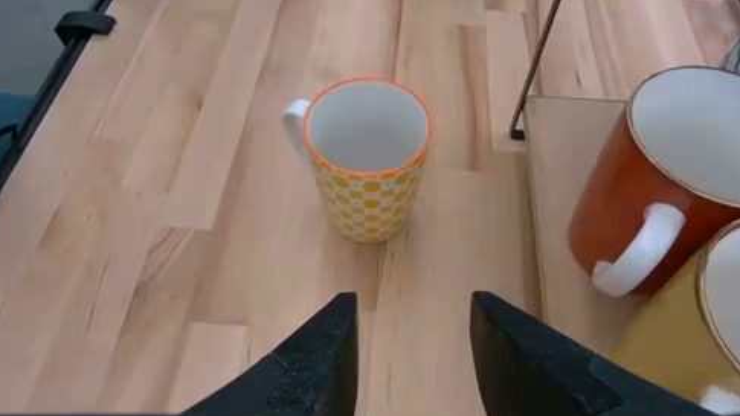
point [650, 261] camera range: 9.1 in
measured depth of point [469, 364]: 13.6 in
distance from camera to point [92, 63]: 20.4 in
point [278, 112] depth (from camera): 18.9 in
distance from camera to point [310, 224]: 16.1 in
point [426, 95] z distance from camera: 19.3 in
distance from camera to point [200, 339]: 14.0 in
